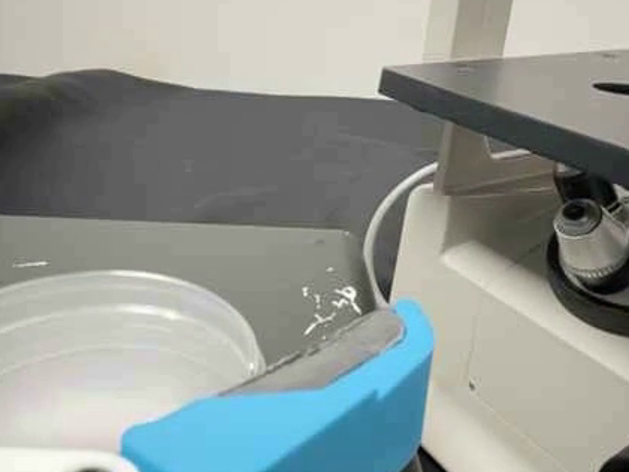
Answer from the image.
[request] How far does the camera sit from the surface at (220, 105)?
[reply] About 91.0 cm
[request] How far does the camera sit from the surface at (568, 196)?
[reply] About 27.5 cm
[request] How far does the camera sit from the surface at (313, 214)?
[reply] About 58.3 cm
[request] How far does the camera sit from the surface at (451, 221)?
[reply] About 31.8 cm
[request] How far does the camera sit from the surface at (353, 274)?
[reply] About 23.2 cm
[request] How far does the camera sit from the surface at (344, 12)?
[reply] About 97.9 cm
